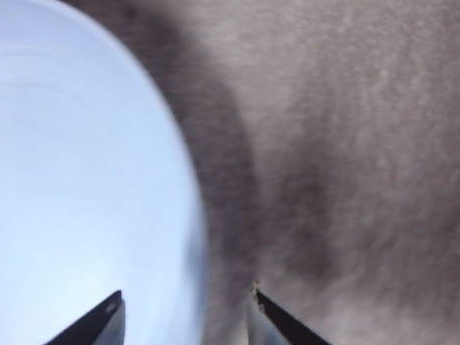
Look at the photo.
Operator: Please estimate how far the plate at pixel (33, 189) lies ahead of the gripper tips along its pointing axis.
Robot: The plate at pixel (33, 189) is 7.7 cm ahead.
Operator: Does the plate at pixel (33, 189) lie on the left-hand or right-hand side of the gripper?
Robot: My answer: left.
